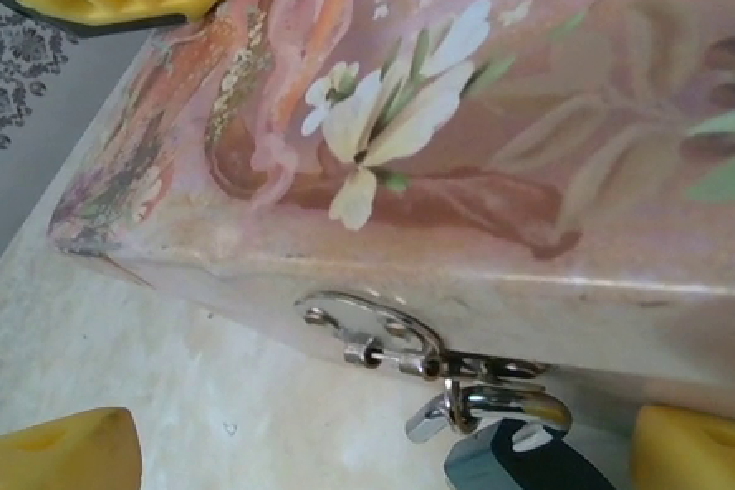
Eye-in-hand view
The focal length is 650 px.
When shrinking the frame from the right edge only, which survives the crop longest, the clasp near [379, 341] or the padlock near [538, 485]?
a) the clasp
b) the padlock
a
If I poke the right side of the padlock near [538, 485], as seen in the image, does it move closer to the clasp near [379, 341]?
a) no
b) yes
b
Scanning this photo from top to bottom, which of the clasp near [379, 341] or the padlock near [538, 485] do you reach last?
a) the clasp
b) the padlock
b
